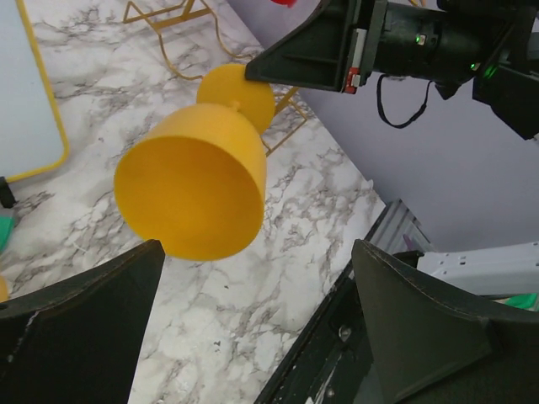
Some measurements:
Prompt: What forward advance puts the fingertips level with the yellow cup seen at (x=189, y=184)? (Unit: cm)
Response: 4.6

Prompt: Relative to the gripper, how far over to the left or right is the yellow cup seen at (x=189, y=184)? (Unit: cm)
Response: left by 3.9

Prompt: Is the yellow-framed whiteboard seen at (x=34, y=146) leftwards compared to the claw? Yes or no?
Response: Yes.

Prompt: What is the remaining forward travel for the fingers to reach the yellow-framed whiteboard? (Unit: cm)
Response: 20.4

